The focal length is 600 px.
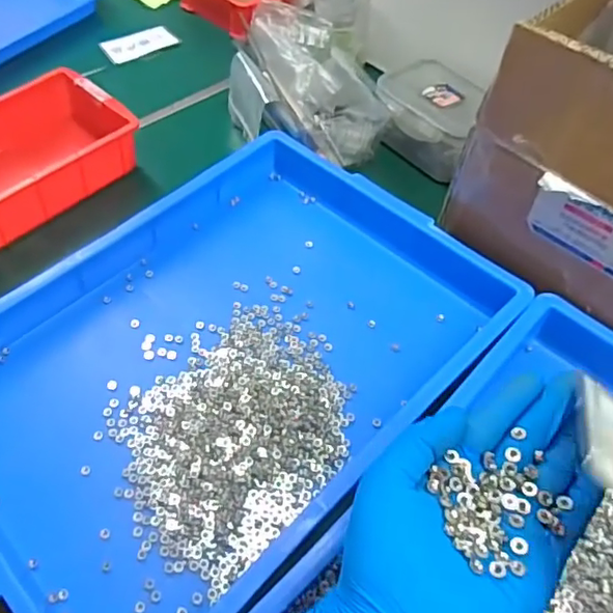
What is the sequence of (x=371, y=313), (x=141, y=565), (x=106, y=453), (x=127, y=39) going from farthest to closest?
(x=127, y=39)
(x=371, y=313)
(x=106, y=453)
(x=141, y=565)

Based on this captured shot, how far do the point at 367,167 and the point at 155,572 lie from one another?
44.0 centimetres

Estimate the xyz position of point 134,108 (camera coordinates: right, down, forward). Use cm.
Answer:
(-20.0, -22.9, 65.9)

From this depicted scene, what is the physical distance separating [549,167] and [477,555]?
28.9 centimetres

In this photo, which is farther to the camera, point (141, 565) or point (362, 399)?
point (362, 399)

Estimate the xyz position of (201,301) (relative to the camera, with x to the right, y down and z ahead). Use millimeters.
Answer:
(-93, -5, 514)

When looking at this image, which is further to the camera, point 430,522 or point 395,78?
point 395,78

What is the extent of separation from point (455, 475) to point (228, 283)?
0.950 feet

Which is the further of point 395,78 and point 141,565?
point 395,78

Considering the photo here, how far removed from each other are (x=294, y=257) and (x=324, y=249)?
0.03 metres

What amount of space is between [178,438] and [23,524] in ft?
0.39

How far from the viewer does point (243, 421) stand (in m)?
0.45

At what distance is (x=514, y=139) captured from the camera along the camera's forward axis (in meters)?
0.46

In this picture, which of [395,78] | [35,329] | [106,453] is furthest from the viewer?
[395,78]

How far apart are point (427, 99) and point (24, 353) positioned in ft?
1.50

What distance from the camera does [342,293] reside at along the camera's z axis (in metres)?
0.54

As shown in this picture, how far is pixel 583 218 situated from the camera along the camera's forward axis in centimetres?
45.8

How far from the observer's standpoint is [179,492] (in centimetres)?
41.6

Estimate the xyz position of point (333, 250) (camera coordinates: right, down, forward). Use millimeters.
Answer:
(22, -53, 562)

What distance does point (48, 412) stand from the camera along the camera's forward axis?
0.44 metres

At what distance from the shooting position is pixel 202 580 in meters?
0.39

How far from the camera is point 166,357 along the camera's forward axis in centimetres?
47.8

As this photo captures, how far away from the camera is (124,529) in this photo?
399 mm
